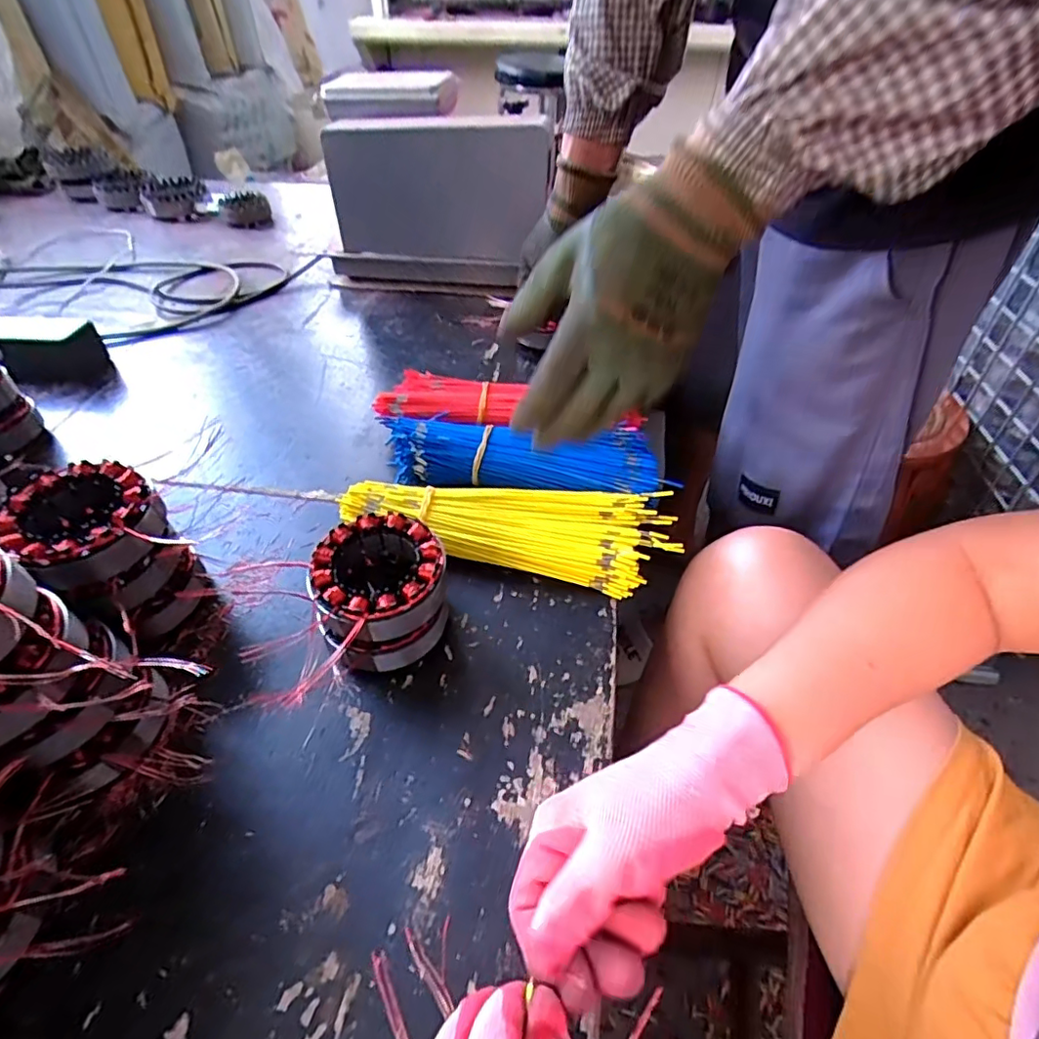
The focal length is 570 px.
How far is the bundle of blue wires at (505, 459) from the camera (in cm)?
52.6
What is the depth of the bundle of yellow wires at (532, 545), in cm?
46.6
